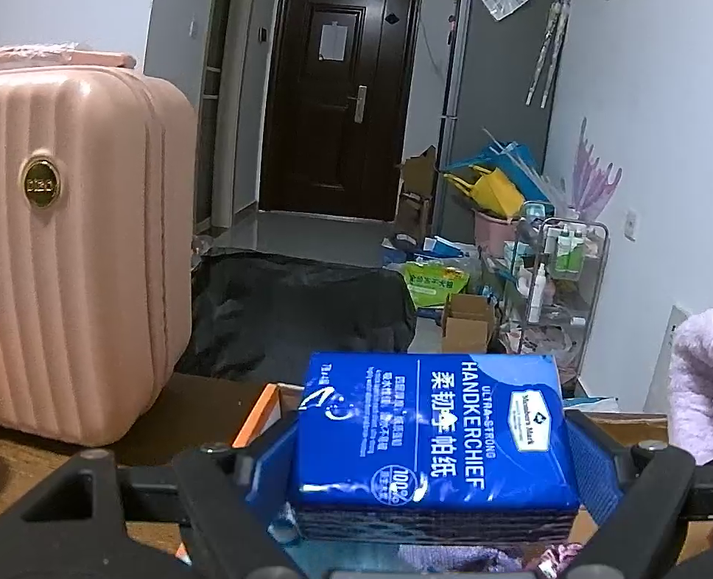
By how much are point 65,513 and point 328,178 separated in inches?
185.56

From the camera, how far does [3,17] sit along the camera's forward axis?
2.20 m

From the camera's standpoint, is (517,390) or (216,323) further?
(216,323)

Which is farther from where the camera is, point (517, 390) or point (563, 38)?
point (563, 38)

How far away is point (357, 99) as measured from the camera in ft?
14.55

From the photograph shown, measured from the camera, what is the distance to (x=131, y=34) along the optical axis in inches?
88.02

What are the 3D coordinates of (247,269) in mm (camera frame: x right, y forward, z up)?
(-237, 1175, 42)

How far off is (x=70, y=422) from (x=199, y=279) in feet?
2.85

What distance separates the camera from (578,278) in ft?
5.69

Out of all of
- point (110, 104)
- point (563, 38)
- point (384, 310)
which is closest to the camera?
point (110, 104)

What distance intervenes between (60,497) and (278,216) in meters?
4.68

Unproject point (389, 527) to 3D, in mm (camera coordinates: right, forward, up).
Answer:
(7, 127, -59)

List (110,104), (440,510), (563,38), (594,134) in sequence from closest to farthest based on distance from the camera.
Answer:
(440,510) → (110,104) → (594,134) → (563,38)

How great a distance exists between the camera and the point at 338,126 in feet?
14.84

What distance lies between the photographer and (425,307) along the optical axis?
2.45 m

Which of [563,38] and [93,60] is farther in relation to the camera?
[563,38]

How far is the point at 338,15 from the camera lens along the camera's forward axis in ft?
13.79

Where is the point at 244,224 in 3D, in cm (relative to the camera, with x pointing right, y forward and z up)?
(-89.6, 432.4, 51.3)

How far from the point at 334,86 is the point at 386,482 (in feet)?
15.18

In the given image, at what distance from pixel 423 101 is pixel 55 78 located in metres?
4.46

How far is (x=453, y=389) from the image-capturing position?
0.14m

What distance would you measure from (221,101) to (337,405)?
3.92m

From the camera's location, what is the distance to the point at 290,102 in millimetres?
4475
